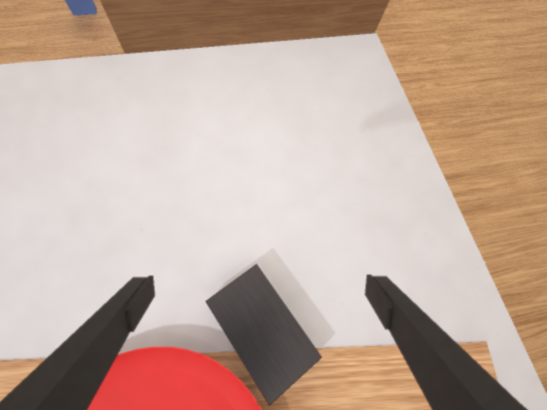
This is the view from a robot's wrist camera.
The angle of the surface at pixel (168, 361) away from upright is 63 deg.
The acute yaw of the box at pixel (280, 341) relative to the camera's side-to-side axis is 53 deg.
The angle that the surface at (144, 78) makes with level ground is 0 deg.
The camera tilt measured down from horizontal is 69 deg.
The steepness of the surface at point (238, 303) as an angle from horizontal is 0 deg.
